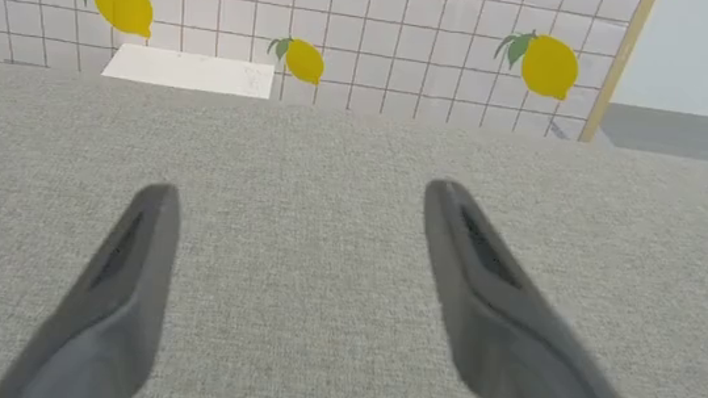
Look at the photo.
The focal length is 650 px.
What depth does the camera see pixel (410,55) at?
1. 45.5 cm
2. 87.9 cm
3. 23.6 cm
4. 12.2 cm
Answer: 2. 87.9 cm
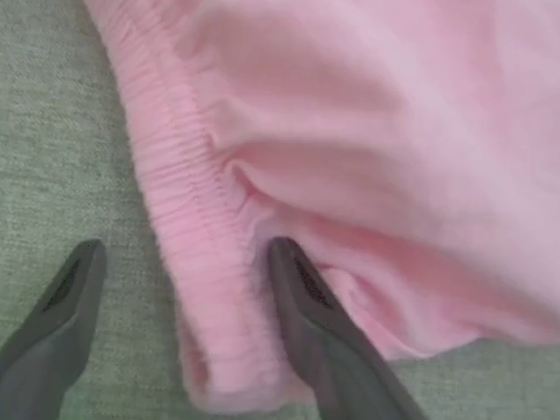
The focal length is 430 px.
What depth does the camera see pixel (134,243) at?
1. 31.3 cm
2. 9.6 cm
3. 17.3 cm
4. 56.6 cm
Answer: 2. 9.6 cm
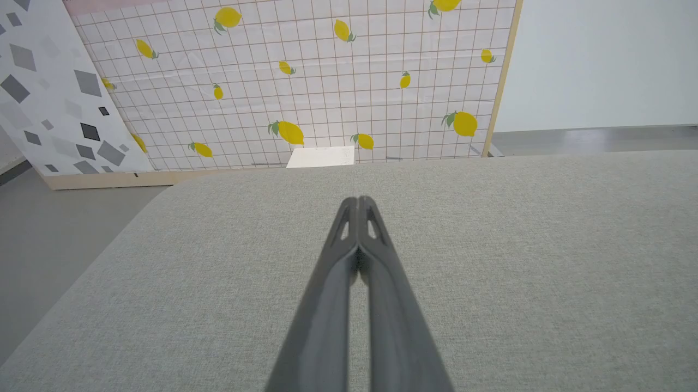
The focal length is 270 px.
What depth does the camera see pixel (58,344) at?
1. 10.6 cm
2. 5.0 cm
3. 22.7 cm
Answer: 3. 22.7 cm
